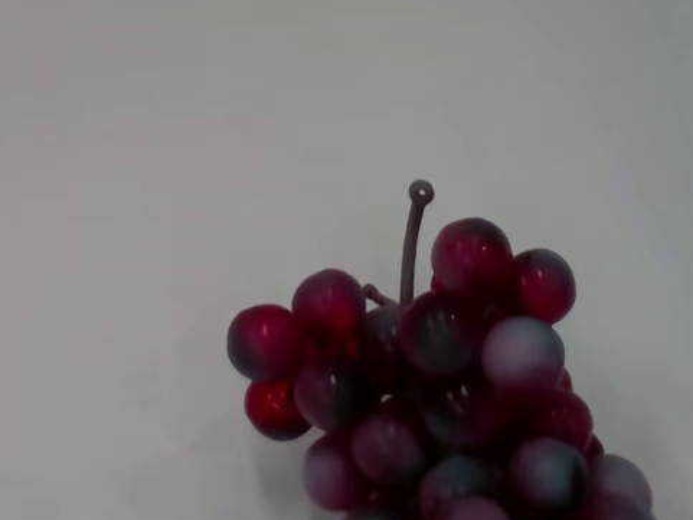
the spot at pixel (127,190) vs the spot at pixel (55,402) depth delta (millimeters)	59
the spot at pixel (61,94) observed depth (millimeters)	375
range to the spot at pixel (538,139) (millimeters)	331
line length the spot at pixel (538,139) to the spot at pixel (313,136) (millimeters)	87
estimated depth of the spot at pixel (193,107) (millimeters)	362
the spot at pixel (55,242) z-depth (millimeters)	319
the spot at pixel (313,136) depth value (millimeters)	344
